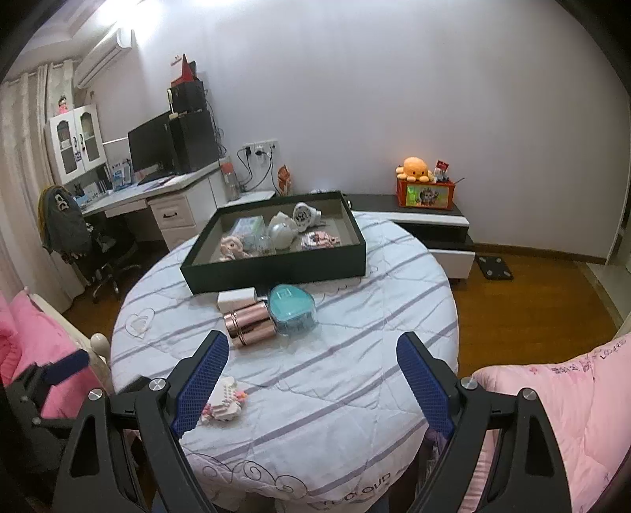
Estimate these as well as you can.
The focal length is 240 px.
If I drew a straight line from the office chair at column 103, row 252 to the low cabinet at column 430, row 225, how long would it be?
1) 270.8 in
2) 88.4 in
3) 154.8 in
2
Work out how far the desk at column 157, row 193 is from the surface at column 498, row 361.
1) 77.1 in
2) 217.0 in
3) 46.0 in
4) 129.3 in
1
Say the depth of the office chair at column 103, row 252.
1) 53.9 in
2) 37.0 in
1
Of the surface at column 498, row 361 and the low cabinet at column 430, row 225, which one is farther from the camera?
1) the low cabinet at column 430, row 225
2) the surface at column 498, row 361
1
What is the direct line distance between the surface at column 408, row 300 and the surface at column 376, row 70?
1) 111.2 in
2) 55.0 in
2
